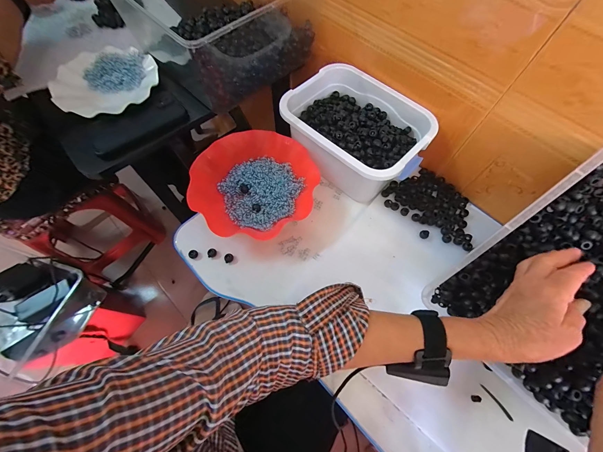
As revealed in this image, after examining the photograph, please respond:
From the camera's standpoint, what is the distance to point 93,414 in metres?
0.150

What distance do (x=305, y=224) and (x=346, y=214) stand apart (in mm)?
83

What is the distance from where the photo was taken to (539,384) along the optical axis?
0.327 meters

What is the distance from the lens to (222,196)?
51.1 cm

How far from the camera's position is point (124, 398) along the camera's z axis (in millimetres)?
163

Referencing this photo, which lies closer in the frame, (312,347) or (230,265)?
(312,347)

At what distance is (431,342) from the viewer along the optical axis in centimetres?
26.6

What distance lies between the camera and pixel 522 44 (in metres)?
0.328

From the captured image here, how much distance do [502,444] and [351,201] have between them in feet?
1.375

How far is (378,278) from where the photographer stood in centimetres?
47.1

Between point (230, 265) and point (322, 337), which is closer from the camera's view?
point (322, 337)

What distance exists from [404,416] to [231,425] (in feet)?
0.864

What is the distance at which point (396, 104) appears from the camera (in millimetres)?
501

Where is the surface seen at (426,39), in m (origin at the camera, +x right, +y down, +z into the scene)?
(0.194, -0.290, 0.406)

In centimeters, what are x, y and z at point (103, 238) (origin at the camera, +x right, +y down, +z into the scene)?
(-103.3, 6.8, 135.9)

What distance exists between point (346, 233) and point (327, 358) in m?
0.262

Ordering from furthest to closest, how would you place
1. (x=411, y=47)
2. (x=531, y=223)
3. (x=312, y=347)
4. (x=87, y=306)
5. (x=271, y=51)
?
(x=87, y=306) → (x=271, y=51) → (x=411, y=47) → (x=531, y=223) → (x=312, y=347)

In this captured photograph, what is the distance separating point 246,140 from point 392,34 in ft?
1.026

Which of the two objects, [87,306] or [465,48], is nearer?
[465,48]

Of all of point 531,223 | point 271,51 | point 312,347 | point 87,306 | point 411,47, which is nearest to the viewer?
point 312,347

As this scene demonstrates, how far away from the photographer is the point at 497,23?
13.05 inches

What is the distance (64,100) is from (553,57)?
2.426ft

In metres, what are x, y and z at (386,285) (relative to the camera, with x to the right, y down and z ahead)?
(0.152, 0.107, 0.467)
